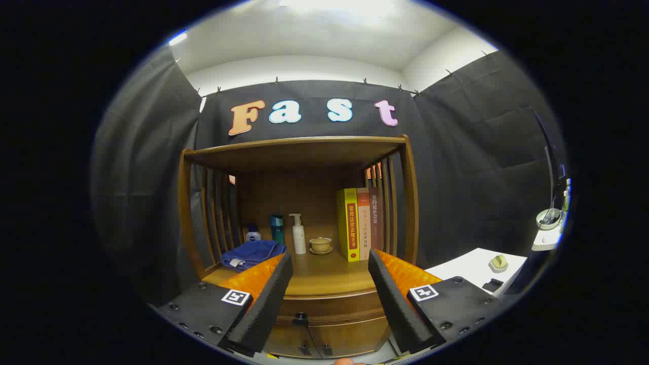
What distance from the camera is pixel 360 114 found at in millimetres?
1185

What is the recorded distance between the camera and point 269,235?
0.644m

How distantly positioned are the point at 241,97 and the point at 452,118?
5.836 ft

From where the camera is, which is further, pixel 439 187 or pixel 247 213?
pixel 439 187

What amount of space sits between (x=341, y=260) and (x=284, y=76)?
1.870 metres

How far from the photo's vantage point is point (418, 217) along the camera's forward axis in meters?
0.327

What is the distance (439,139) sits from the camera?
110.3 centimetres

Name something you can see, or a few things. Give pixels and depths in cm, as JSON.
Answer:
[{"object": "pump bottle", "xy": [298, 234], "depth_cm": 60.9}, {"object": "counter", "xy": [329, 276], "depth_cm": 41.4}, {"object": "closed drawer", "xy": [329, 306], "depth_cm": 29.6}, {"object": "wooden cabinet", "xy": [411, 203], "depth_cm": 33.7}, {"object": "folded blue towel", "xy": [252, 254], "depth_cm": 43.7}, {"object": "small cup", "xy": [320, 245], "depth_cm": 57.7}]

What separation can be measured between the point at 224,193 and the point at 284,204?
25.0 centimetres

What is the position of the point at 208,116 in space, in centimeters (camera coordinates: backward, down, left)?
(-101.0, -71.1, 103.4)

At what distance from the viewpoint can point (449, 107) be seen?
3.085 feet

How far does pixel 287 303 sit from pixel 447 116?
1631 mm

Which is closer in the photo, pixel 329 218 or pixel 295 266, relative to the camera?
pixel 295 266

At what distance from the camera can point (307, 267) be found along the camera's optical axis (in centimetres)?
48.0

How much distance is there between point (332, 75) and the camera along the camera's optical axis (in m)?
1.370

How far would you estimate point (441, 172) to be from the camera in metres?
1.093

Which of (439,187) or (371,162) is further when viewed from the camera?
(439,187)

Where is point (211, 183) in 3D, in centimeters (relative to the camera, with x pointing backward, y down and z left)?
(-43.9, -2.0, 37.9)
